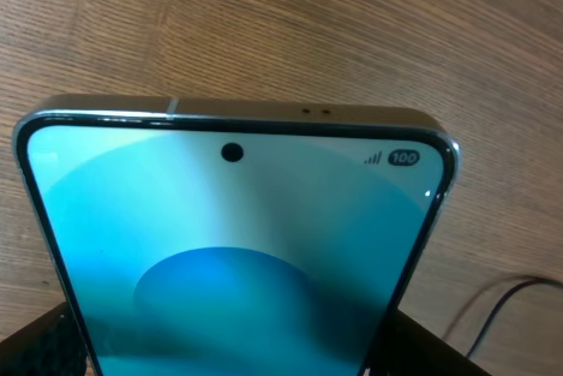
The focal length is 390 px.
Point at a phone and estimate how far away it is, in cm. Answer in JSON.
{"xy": [237, 213], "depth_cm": 7.1}
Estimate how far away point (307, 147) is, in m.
0.064
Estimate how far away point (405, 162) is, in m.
0.065
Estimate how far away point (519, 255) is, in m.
0.295
